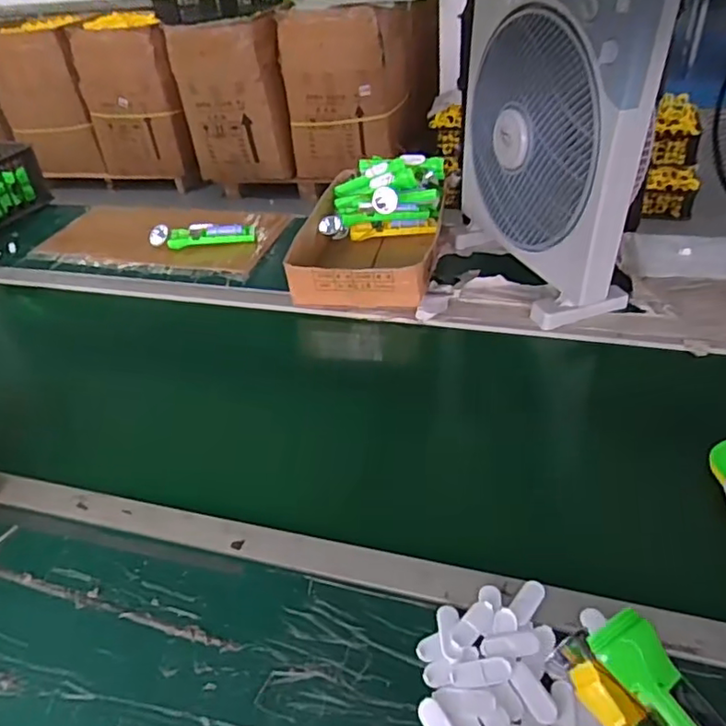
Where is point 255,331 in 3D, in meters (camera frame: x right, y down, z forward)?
(-0.274, -0.081, 1.522)

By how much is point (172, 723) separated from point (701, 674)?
17.23 inches

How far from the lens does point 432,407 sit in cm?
132.8

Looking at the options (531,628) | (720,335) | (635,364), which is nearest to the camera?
(531,628)

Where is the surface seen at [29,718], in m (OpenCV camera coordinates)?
(-0.282, 0.301, 0.505)

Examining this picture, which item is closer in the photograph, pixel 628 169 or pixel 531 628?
pixel 531 628

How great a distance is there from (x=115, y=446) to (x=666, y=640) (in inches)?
56.99

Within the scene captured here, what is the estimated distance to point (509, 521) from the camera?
1.154 meters

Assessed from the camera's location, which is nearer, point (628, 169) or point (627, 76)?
point (627, 76)

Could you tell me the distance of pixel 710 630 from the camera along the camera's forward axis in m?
0.517

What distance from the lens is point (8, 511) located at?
0.674m

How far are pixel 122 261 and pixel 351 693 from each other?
91.8 cm

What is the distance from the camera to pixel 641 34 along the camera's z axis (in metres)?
0.634

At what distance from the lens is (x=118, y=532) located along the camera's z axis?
2.100ft

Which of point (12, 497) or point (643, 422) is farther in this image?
point (643, 422)

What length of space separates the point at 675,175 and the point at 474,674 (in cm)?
258.0

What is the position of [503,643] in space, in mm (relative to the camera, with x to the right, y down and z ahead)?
(121, 241, 511)

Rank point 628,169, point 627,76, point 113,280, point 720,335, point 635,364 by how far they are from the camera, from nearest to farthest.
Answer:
point 627,76 → point 628,169 → point 720,335 → point 635,364 → point 113,280

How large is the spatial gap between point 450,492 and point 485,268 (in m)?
0.514

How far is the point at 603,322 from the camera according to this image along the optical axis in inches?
34.45

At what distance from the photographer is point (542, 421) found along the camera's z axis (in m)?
1.097

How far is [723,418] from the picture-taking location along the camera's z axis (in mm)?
743

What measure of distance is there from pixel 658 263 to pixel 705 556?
0.490 metres
